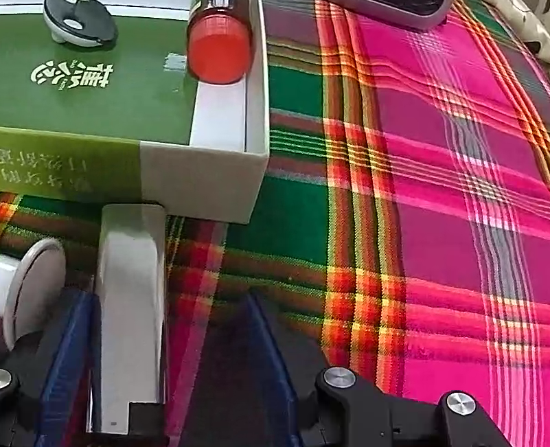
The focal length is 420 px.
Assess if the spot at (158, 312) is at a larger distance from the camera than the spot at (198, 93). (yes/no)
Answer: no
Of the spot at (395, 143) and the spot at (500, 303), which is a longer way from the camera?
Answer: the spot at (395, 143)
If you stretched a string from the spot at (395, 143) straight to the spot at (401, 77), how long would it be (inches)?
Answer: 2.3 inches
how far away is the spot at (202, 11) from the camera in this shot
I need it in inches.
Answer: 6.7 inches
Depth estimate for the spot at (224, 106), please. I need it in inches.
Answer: 7.0 inches
